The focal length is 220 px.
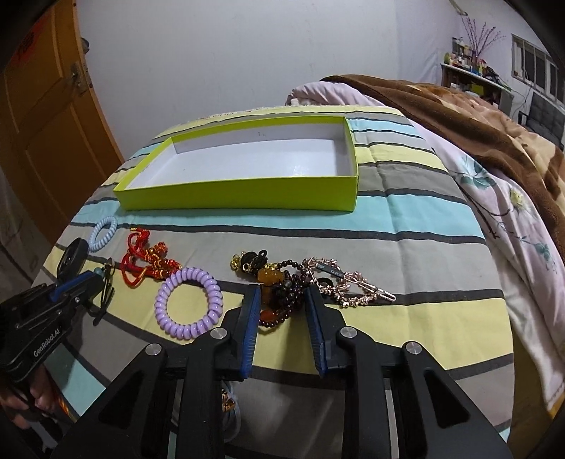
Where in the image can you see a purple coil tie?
(188, 307)

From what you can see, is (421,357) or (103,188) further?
(103,188)

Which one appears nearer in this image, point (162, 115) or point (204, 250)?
point (204, 250)

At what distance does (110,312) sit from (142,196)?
0.419ft

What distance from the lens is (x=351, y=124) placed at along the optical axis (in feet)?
0.975

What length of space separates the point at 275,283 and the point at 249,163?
17.3 cm

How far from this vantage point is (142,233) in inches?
6.67

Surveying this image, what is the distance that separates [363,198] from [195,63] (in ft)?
4.246

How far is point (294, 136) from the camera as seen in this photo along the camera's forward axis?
0.895 ft

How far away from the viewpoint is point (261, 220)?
0.587 feet

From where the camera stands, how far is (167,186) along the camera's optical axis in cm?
18.4

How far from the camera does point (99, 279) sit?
0.152m

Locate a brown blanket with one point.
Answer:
(459, 113)

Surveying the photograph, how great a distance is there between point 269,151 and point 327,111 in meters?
0.189

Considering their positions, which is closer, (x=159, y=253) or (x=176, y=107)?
(x=159, y=253)

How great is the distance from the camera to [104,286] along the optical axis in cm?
14.9

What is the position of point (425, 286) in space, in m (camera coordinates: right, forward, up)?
(0.095, 0.117, -0.032)

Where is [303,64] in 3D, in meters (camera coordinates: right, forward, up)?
(0.141, 1.041, 1.086)

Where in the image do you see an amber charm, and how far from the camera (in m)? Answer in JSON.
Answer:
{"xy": [271, 276], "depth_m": 0.122}

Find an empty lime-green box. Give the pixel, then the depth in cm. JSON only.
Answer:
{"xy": [239, 196], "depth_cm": 18.0}

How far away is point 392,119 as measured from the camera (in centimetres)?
30.2
